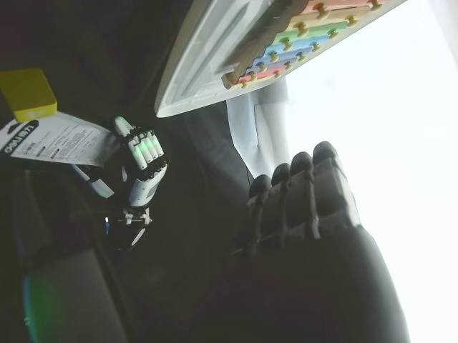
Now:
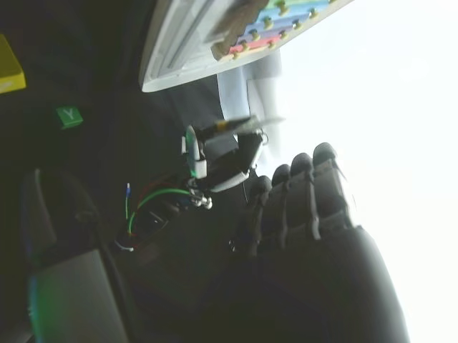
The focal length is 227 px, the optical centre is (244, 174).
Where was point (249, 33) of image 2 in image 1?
[257, 65]
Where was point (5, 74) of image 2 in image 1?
[42, 105]
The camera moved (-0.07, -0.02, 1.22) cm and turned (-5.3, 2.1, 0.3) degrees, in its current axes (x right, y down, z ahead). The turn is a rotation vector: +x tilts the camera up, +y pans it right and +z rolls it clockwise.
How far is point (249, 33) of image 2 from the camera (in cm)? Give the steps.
Same point in image 1: (257, 65)
Lens distortion: small
With the camera's turn undone = (257, 65) rotated by (5.3, -2.1, -0.3) degrees = (248, 38)
Parallax in y = 38 - 33 = 5 px, too small to triangulate
Depth ≈ 22.8 cm
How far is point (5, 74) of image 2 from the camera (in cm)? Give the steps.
Same point in image 1: (42, 105)
Lens distortion: too large to triangulate
Depth ≈ 13.5 cm
